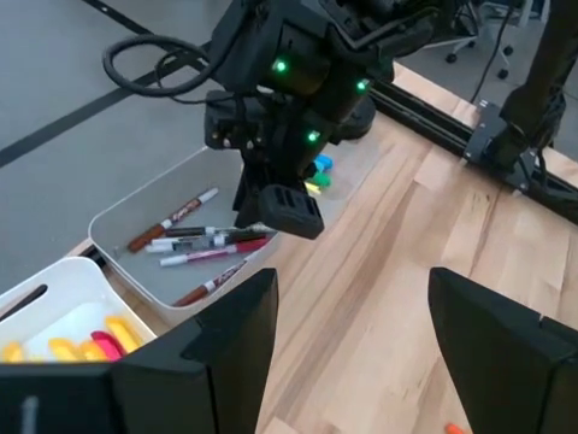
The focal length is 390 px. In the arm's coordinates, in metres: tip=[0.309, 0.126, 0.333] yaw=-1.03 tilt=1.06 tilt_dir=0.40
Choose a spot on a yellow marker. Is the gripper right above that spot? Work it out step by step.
Yellow marker: at (118, 326)
Going straight down, the gripper lands: below the picture
Offset right in the picture ~ -0.146 m
Offset up in the picture ~ 0.114 m
Picture right, in the arm's axes = (cos(yaw), sin(yaw)) = (cos(-1.03), sin(-1.03)) = (0.515, -0.857)
Picture up, in the arm's axes = (-sin(yaw), cos(yaw)) = (0.857, 0.515)
Move = offset right * picture right + offset up * picture up = -0.146 * (0.515, -0.857) + 0.114 * (0.857, 0.515) = (0.023, 0.184) m
Goal = tip + move = (0.309, 0.126) + (0.023, 0.184) = (0.332, 0.310) m
Length of the move = sqrt(0.023**2 + 0.184**2) = 0.185 m
Lined up (within 0.02 m)? 0.185 >= 0.02, so no
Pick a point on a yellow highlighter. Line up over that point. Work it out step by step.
Yellow highlighter: at (92, 351)
Going straight down, the gripper lands: below the picture
Offset right in the picture ~ -0.163 m
Offset up in the picture ~ 0.088 m
Picture right, in the arm's axes = (cos(yaw), sin(yaw)) = (cos(-1.03), sin(-1.03)) = (0.515, -0.857)
Picture up, in the arm's axes = (-sin(yaw), cos(yaw)) = (0.857, 0.515)
Move = offset right * picture right + offset up * picture up = -0.163 * (0.515, -0.857) + 0.088 * (0.857, 0.515) = (-0.009, 0.185) m
Goal = tip + move = (0.309, 0.126) + (-0.009, 0.185) = (0.300, 0.311) m
Length of the move = sqrt((-0.009)**2 + 0.185**2) = 0.185 m
Lined up before moving (within 0.02 m)? 0.185 >= 0.02, so no
